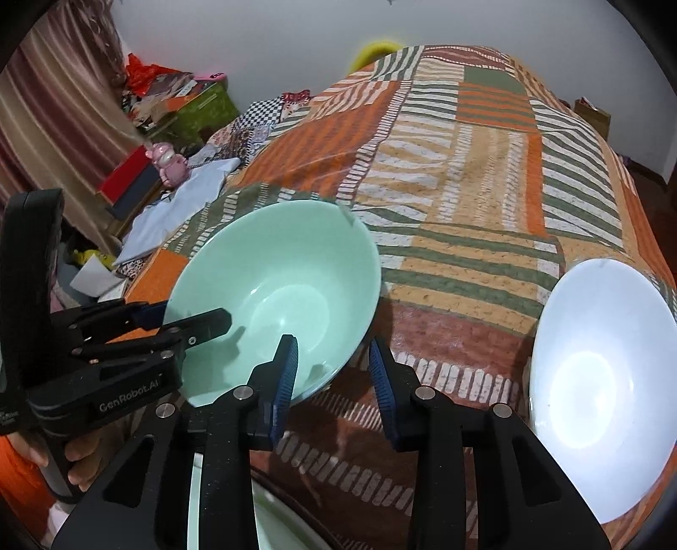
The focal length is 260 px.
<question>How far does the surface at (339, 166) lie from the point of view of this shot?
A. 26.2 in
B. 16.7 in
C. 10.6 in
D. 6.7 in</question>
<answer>C. 10.6 in</answer>
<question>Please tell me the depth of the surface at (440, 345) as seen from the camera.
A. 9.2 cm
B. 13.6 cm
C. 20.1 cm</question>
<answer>B. 13.6 cm</answer>
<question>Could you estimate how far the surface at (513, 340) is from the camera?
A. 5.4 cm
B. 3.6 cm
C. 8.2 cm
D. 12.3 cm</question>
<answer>D. 12.3 cm</answer>
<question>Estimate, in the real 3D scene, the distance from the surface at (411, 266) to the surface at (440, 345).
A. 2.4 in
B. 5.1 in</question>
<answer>A. 2.4 in</answer>
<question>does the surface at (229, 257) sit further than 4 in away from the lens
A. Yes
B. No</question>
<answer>A. Yes</answer>
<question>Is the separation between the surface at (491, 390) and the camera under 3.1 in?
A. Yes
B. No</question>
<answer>B. No</answer>
